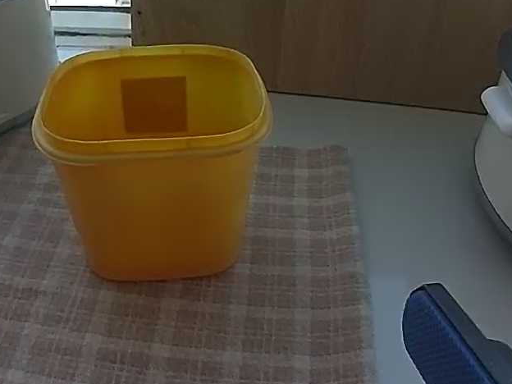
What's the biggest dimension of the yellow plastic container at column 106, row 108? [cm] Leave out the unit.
17.0
